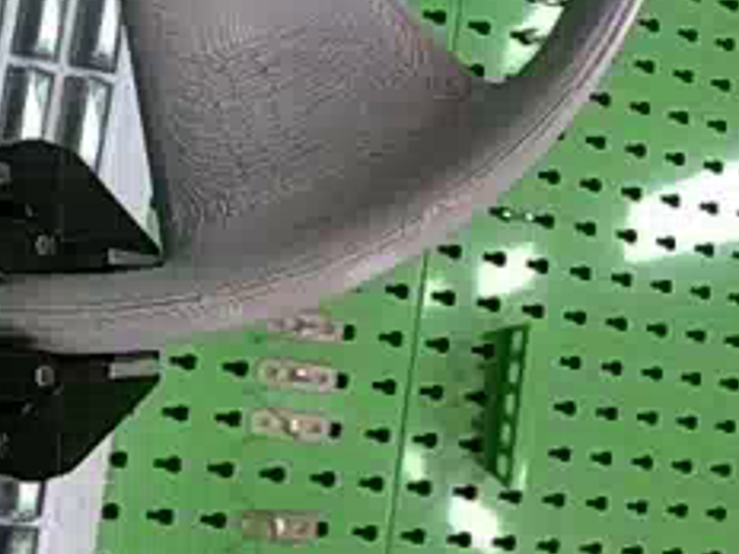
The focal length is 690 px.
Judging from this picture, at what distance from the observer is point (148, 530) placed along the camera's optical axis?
0.666m

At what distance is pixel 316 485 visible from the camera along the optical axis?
0.687 metres

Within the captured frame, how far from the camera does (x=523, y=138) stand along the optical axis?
136 mm

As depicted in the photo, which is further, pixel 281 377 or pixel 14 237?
pixel 281 377

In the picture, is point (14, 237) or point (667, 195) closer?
point (14, 237)

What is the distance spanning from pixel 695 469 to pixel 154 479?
0.576 m

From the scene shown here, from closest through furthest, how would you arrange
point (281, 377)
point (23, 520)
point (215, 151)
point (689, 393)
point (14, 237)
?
point (14, 237), point (215, 151), point (23, 520), point (281, 377), point (689, 393)

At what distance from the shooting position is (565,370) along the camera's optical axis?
2.382 ft

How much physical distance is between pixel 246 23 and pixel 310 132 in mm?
24

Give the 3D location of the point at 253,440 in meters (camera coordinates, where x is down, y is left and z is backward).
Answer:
(0.162, 0.113, -0.685)

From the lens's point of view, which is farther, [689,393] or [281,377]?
[689,393]

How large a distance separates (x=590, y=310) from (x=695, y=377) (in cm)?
15.3

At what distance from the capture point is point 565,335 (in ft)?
2.396

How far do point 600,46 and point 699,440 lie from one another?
0.716 m

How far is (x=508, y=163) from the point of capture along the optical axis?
5.35 inches

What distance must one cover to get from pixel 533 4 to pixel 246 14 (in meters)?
0.697

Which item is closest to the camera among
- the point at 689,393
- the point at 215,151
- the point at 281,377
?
the point at 215,151

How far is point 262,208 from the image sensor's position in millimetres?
143

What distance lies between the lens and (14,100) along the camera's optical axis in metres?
0.544

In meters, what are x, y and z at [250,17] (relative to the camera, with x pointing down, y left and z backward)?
(-0.052, 0.023, -0.143)

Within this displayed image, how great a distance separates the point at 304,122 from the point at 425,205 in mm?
34

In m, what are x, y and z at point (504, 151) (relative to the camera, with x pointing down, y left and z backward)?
(-0.025, -0.027, -0.135)

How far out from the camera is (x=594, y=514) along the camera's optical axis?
715mm
